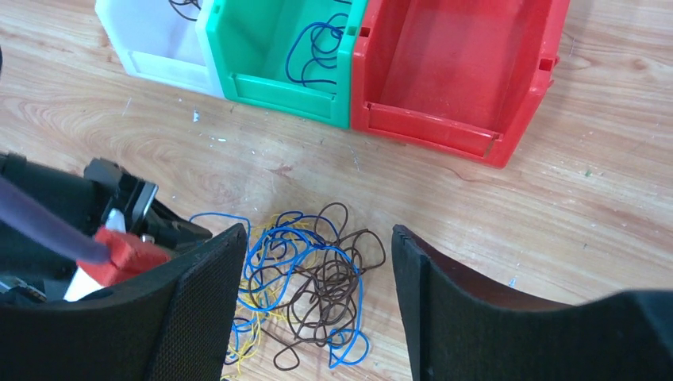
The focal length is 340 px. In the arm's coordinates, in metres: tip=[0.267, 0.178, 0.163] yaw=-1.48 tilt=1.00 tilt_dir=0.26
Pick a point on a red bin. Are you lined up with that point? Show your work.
Red bin: pixel (456, 59)
Where the gripper would land if lowered straight down: (372, 230)
Gap right in the image ≈ 0.075 m
Gap up in the image ≈ 0.145 m
Image right, in the arm's axes = (cos(yaw), sin(yaw)) = (cos(-1.48), sin(-1.48)) = (0.091, -0.996)
Image up, in the arm's axes = (-sin(yaw), cos(yaw)) = (0.996, 0.091)
Move = gap right × image right + gap up × image up = 0.075 × (0.091, -0.996) + 0.145 × (0.996, 0.091) = (0.151, -0.062) m
New position = tip + move = (0.267, 0.178) + (0.151, -0.062) = (0.418, 0.116) m
Length of the move = √(0.151² + (-0.062)²) = 0.163 m
Lined up (within 0.02 m)? 0.163 ≥ 0.02, so no
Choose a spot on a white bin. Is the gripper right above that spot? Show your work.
White bin: pixel (159, 41)
Where the gripper would land if lowered straight down: (372, 230)
Gap right in the image ≈ -0.217 m
Gap up in the image ≈ 0.196 m
Image right, in the arm's axes = (cos(yaw), sin(yaw)) = (cos(-1.48), sin(-1.48)) = (0.091, -0.996)
Image up, in the arm's axes = (-sin(yaw), cos(yaw)) = (0.996, 0.091)
Move = gap right × image right + gap up × image up = -0.217 × (0.091, -0.996) + 0.196 × (0.996, 0.091) = (0.175, 0.234) m
New position = tip + move = (0.267, 0.178) + (0.175, 0.234) = (0.442, 0.412) m
Length of the move = √(0.175² + 0.234²) = 0.292 m
Lined up (within 0.02 m)? 0.292 ≥ 0.02, so no
